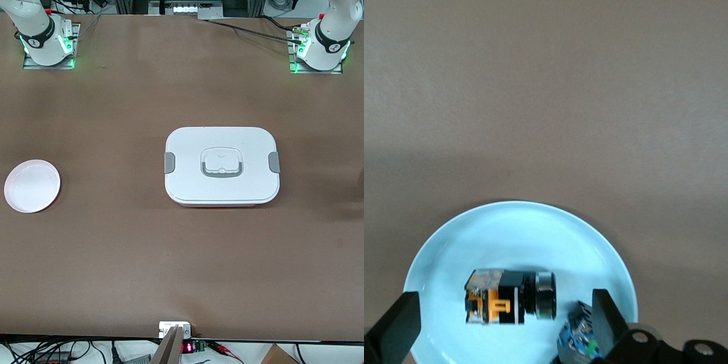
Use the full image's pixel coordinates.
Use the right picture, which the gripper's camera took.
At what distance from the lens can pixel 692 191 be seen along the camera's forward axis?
235mm

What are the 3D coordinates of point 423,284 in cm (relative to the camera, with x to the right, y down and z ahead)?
(-10.1, 8.4, 23.4)

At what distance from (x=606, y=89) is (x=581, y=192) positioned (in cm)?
8.0

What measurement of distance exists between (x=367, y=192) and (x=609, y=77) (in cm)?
21.4

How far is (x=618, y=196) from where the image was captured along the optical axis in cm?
23.5

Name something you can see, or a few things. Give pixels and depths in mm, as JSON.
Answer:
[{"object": "orange switch", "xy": [507, 297], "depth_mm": 205}, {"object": "blue plate", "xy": [509, 235], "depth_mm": 235}]

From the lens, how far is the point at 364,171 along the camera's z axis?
0.230 m

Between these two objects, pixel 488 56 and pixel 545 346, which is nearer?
pixel 488 56

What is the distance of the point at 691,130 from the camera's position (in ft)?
0.755

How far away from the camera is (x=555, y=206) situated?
0.774 ft

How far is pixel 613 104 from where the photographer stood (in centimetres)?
22.7

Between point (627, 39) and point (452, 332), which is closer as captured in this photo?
point (627, 39)

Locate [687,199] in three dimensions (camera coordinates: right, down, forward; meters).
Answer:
(0.110, 0.014, 0.236)

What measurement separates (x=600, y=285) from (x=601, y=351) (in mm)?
114

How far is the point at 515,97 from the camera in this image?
22.6 cm

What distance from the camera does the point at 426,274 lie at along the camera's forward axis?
233 mm

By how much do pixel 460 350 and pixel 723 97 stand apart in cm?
29.3
